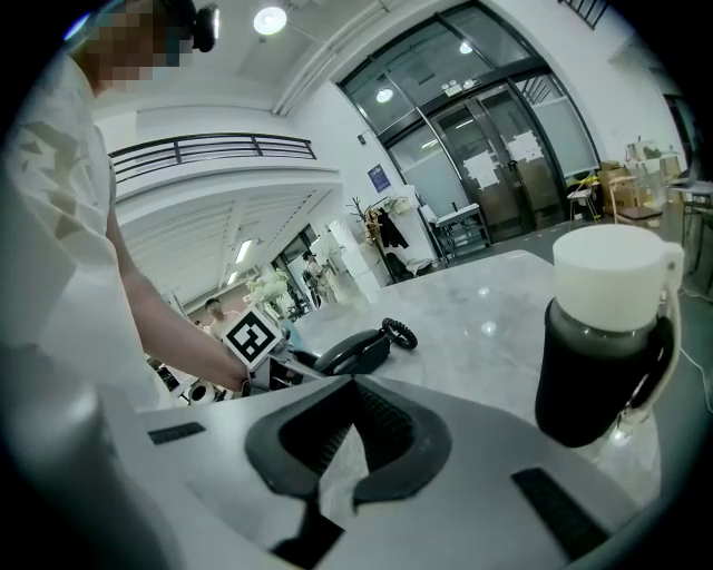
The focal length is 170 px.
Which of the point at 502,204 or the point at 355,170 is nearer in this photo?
the point at 502,204

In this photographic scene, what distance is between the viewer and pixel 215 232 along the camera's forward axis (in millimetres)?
2481

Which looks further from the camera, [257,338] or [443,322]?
[443,322]

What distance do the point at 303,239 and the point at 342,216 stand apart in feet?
6.56

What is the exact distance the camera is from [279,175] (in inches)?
86.65

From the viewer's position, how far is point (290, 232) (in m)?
4.33

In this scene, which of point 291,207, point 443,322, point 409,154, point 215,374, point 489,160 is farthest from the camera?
point 291,207

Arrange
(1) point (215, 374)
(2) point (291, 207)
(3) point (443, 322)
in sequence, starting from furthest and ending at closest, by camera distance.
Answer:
1. (2) point (291, 207)
2. (3) point (443, 322)
3. (1) point (215, 374)

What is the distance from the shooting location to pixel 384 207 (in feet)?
9.26

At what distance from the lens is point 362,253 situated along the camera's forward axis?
3.03m

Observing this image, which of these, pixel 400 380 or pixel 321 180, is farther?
pixel 321 180

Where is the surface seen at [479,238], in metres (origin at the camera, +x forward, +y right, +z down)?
(2.655, 2.274, -0.925)

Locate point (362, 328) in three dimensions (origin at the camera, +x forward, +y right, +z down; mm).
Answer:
(467, 17, 114)

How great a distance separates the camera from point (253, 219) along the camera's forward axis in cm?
296.4

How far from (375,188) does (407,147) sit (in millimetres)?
999

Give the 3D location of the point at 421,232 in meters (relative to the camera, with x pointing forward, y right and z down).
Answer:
(2.858, 1.176, -1.025)

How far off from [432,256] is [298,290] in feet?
13.78

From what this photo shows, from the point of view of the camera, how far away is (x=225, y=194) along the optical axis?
1.67 meters

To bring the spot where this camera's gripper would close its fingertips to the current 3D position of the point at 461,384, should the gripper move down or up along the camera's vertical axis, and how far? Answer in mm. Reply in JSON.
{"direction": "down", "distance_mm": 66}

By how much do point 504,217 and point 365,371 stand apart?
341.1 centimetres

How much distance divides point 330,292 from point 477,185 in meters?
3.42

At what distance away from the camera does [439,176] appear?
2491 millimetres

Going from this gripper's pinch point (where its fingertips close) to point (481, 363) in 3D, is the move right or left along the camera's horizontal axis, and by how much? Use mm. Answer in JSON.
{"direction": "right", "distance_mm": 172}

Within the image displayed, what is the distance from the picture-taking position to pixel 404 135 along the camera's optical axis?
2.38 m

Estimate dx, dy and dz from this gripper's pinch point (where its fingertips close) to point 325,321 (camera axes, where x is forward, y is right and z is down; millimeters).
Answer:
(610, -127, 88)

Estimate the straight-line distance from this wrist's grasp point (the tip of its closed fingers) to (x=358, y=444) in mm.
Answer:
147

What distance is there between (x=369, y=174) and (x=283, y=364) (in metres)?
3.46
